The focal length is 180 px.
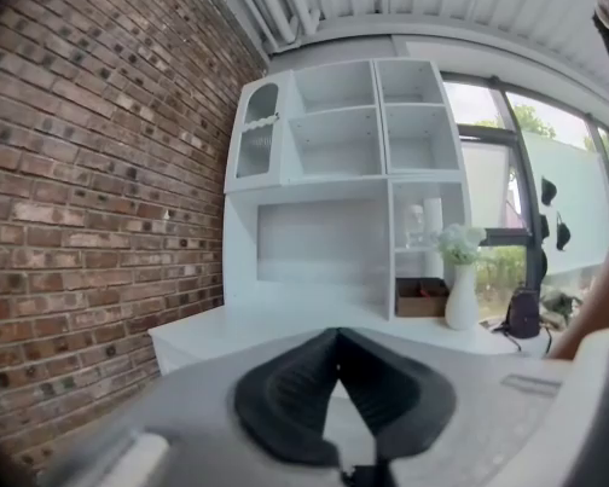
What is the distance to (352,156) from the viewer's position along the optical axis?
81.9 cm

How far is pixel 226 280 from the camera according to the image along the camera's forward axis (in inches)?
30.14

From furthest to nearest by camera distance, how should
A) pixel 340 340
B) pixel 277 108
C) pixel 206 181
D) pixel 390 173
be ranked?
pixel 206 181
pixel 277 108
pixel 390 173
pixel 340 340

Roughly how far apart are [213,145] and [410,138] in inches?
38.18

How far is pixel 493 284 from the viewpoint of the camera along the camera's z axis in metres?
0.846

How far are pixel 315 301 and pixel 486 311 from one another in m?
1.211

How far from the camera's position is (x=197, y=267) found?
0.773m

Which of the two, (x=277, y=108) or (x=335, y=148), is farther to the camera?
(x=335, y=148)

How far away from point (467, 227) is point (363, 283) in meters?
0.532

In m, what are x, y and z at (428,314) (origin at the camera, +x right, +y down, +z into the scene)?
(0.398, 0.240, 0.492)

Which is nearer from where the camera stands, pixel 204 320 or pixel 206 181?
pixel 204 320

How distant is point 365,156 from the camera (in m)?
0.798

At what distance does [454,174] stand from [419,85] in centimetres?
59.9

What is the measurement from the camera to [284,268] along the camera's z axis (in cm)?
95.7

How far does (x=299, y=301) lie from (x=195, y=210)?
24.46 inches

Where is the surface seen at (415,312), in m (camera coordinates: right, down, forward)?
(0.355, 0.230, 0.508)

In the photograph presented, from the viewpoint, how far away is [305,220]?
92.4 centimetres

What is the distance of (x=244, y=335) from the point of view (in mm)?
494

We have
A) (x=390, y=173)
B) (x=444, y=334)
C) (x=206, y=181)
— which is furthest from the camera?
(x=206, y=181)

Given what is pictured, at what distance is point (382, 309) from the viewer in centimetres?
64.7

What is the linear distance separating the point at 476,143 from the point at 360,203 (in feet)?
3.755

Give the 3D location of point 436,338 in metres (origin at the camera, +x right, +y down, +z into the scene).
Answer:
(0.342, 0.260, 0.375)

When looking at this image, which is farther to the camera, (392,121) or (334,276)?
(334,276)
